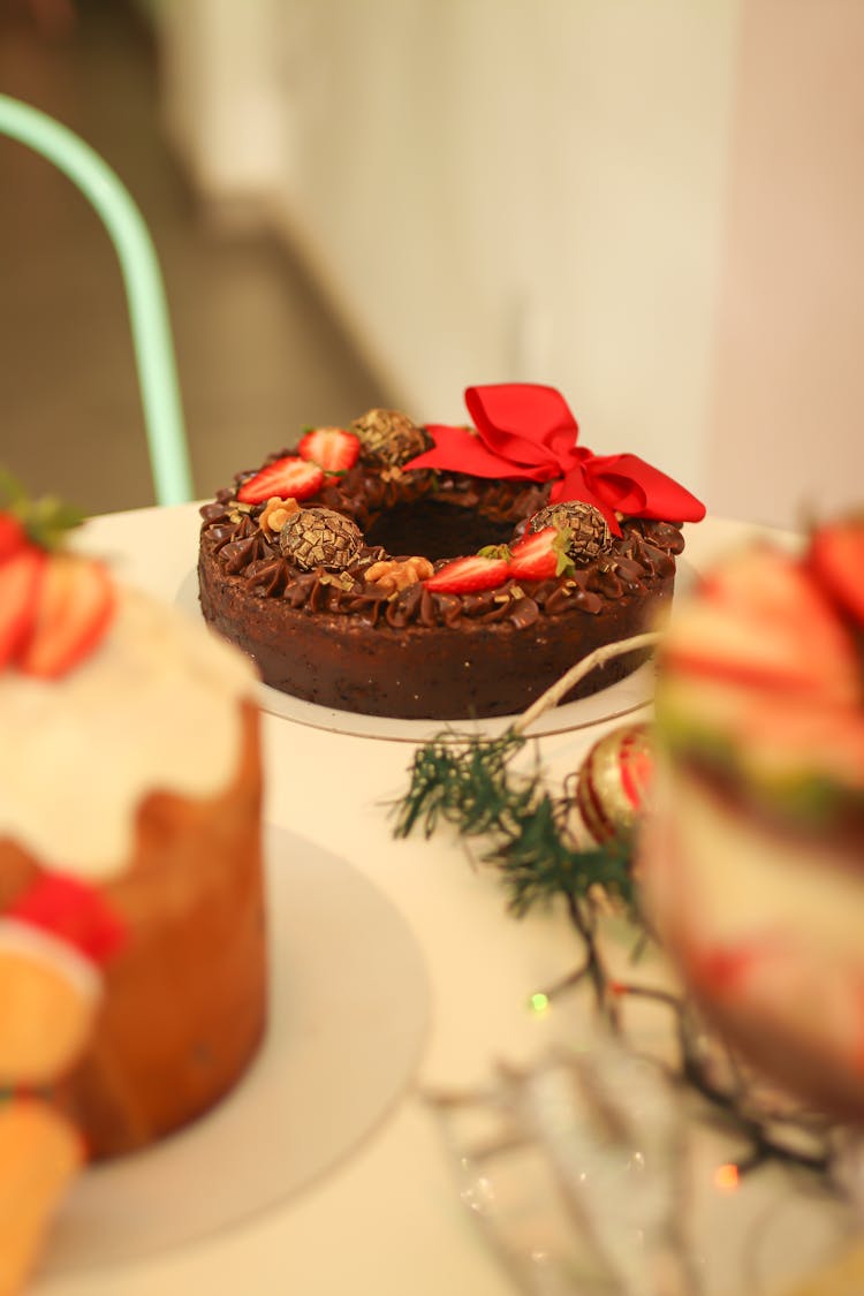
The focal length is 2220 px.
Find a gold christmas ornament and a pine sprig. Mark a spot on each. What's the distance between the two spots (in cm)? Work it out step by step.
Gold christmas ornament: pixel (615, 783), depth ≈ 80.6 cm
Pine sprig: pixel (508, 819), depth ≈ 85.1 cm
Offset in the image plane ≈ 4.1 cm
Depth offset = 85.1 − 80.6 = 4.5 cm
Total distance = √(offset in the image plane² + depth offset²) = √(4.1² + 4.5²) = 6.1 cm
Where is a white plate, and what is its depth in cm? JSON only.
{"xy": [424, 732], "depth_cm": 94.9}
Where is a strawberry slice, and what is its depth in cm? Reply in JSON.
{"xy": [68, 615], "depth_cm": 67.1}
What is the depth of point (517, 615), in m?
0.960
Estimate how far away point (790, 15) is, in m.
1.359
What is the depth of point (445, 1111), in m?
0.717
